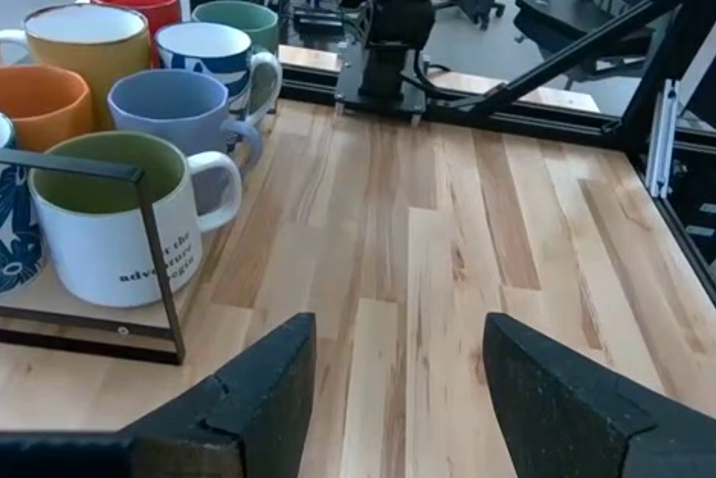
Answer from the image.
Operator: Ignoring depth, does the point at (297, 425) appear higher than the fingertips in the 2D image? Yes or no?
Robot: no
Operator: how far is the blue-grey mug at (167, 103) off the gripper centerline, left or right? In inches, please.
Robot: left by 7 in
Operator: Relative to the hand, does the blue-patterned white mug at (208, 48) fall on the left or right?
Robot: left
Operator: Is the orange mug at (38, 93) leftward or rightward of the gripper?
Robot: left
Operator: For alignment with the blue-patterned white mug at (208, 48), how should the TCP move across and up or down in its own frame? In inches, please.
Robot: left by 6 in, up by 3 in
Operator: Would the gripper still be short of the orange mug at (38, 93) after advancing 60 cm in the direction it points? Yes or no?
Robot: no
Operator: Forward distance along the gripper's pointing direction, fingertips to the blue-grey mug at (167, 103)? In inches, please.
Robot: 13 in
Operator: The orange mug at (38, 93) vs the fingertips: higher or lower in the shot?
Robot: higher
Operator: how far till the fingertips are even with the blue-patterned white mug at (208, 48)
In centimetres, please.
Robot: 36 cm
